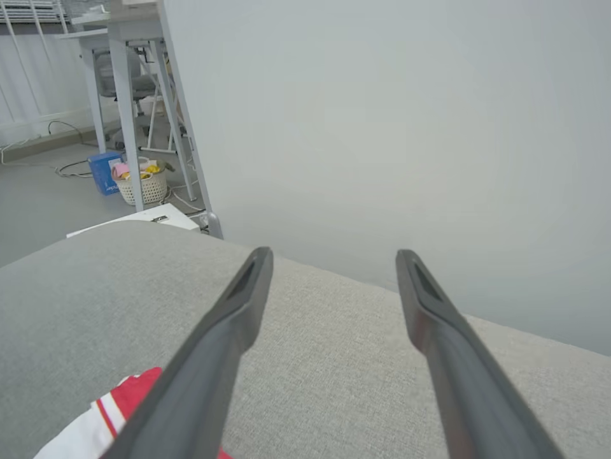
Camera distance of the wall at [426, 127]?
1: 790 millimetres
2: 284 millimetres
3: 170 millimetres
4: 474 millimetres
4
Tell me the distance between the camera and the point at [547, 177].
1: 411 millimetres
2: 221 millimetres
1
If I'm looking through this camera, how far away is the point at [146, 346]?
1: 76 millimetres
2: 349 millimetres
3: 163 millimetres
4: 744 millimetres
2
distance from camera to the point at [127, 145]?
1: 1244 millimetres
2: 2512 millimetres
3: 616 millimetres
1
Compute the depth of the point at [603, 400] in camera coordinates.
1: 145 millimetres
2: 270 millimetres
3: 78 millimetres
2
What is the depth value of the point at [448, 261]?
1: 554 millimetres
2: 961 millimetres
1
